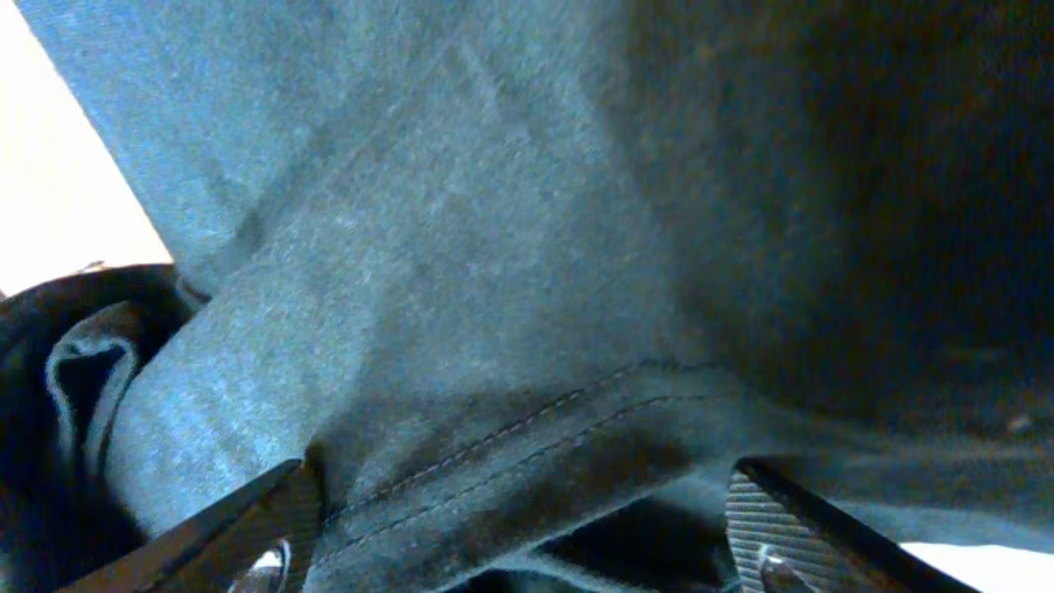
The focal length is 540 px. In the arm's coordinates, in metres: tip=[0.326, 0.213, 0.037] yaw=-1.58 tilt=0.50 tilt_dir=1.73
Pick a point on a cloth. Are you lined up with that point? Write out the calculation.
Cloth: pixel (605, 246)
Spot straight below the gripper: (521, 490)
Error right in the image ≈ 0.009 m
Error up in the image ≈ 0.044 m
Image right, in the arm's axes = (cos(yaw), sin(yaw)) = (cos(-1.58), sin(-1.58)) = (-0.009, -1.000)
Image up, in the arm's axes = (-sin(yaw), cos(yaw)) = (1.000, -0.009)
Move = error right · image right + error up · image up = 0.009 · (-0.009, -1.000) + 0.044 · (1.000, -0.009) = (0.044, -0.009) m
Target = tip + move = (0.326, 0.213) + (0.044, -0.009) = (0.370, 0.204) m
Length of the move = √(0.044² + (-0.009)²) = 0.045 m
Lined up (within 0.02 m)? 0.045 ≥ 0.02, so no
